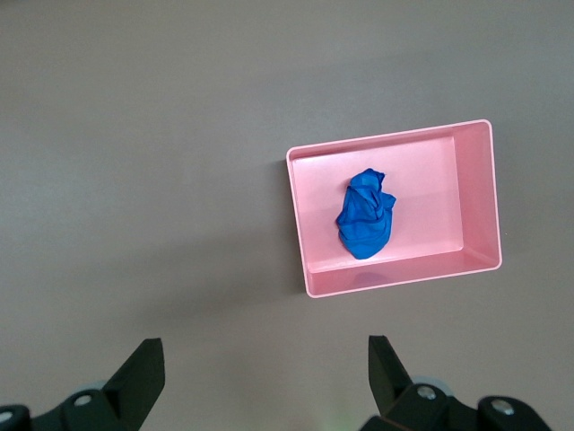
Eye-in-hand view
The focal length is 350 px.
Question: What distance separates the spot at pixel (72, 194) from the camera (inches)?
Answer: 24.8in

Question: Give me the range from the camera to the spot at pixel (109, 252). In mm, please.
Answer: 644mm

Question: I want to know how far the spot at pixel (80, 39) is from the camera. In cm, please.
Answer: 59.4cm

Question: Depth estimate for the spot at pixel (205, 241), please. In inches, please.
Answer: 25.3in

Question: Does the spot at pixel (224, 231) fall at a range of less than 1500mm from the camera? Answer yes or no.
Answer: yes

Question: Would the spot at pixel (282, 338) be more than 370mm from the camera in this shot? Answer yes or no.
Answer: yes

